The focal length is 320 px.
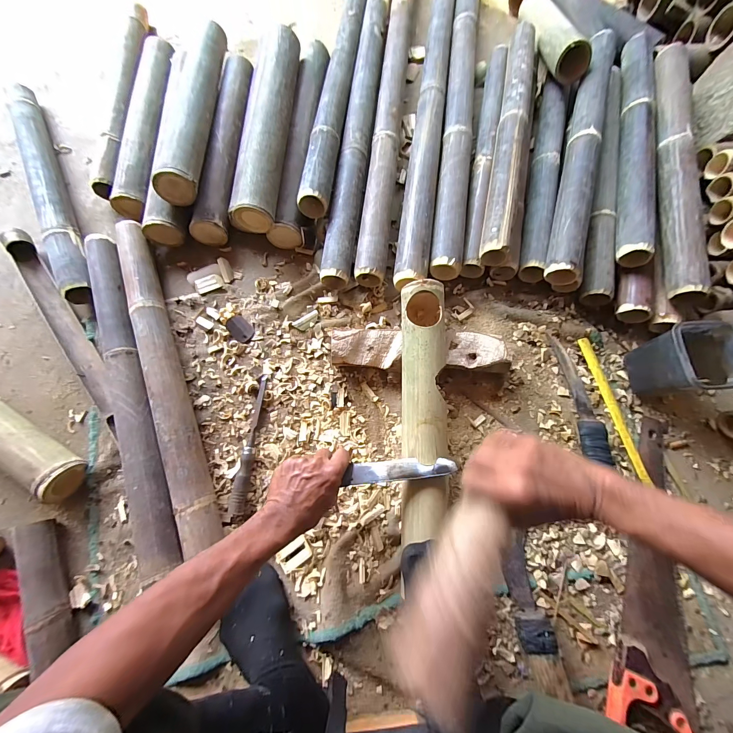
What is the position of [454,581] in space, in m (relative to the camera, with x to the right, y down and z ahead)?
(0.081, 0.196, 0.293)

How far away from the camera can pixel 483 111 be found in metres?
0.77

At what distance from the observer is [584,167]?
630 mm

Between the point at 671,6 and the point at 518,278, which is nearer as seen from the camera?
the point at 518,278

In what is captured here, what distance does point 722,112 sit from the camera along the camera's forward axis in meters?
0.72

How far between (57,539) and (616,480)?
79.4cm

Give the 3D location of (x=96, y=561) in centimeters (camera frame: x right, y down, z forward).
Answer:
(-43.7, 31.5, 52.0)

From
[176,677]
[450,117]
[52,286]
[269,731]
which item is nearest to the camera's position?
[269,731]

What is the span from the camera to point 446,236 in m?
0.63

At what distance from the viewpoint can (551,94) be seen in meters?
0.77

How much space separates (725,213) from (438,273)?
0.57 meters

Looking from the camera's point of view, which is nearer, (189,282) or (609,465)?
(609,465)

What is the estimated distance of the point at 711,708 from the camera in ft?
1.55

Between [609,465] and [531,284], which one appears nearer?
[609,465]

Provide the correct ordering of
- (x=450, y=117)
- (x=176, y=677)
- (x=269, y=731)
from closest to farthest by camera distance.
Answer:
(x=269, y=731)
(x=176, y=677)
(x=450, y=117)

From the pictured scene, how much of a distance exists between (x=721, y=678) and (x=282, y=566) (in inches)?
27.06

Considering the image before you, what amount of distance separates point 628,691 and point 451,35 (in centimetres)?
137.6

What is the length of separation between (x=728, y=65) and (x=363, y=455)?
1.17 metres

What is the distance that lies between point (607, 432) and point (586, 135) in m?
0.59

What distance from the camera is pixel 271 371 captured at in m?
0.62

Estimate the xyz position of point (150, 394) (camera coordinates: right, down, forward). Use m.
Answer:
(-0.371, 0.049, 0.553)

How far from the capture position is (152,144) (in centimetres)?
69.7

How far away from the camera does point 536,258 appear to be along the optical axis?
25.01 inches
